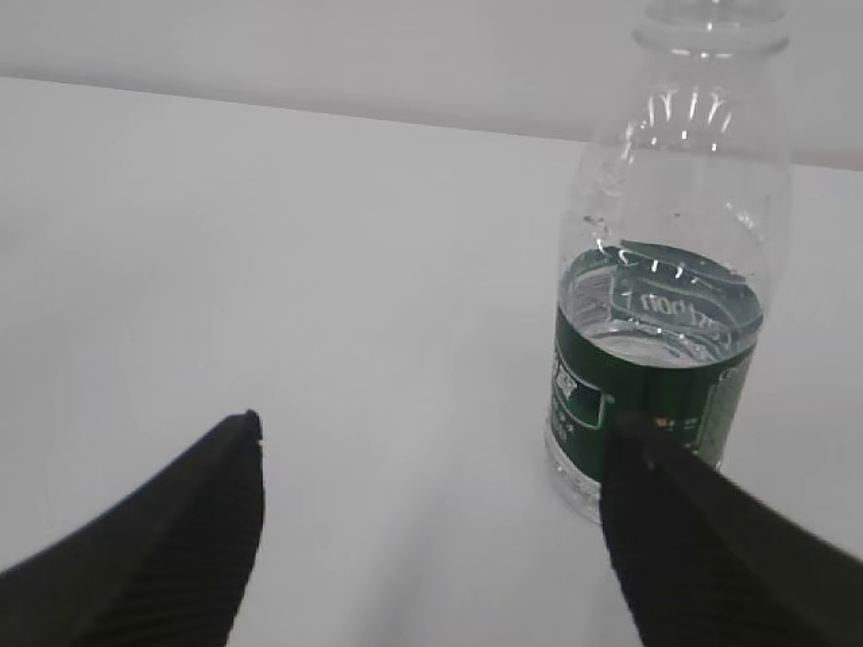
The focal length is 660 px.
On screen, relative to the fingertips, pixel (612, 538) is lower.
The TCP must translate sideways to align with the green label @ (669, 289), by 6.4 cm right.
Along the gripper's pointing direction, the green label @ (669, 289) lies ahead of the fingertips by 5.8 cm.
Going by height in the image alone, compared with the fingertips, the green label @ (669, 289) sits higher.
